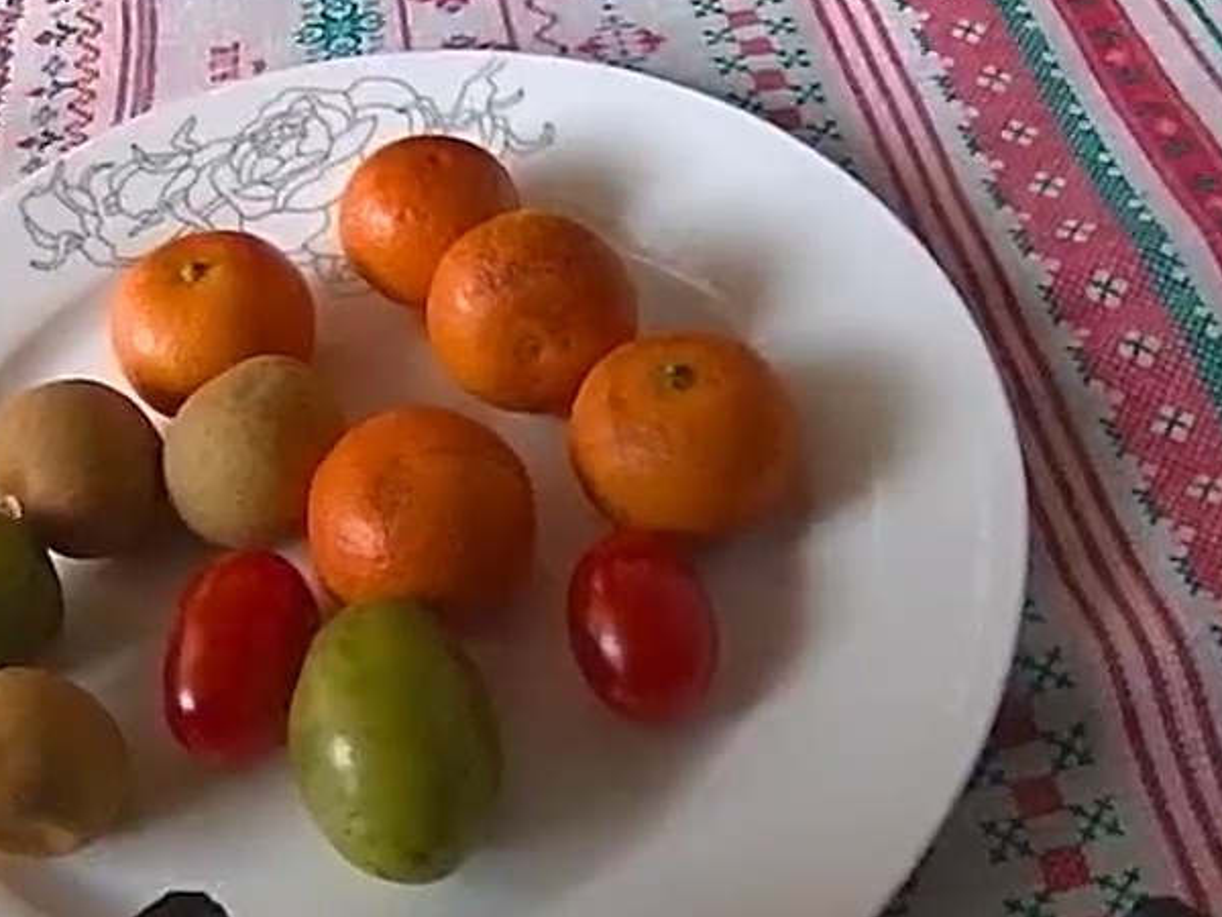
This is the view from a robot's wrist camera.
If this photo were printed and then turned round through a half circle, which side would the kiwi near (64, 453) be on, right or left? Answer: right
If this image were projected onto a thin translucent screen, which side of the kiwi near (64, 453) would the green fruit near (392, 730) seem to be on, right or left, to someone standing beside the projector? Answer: right
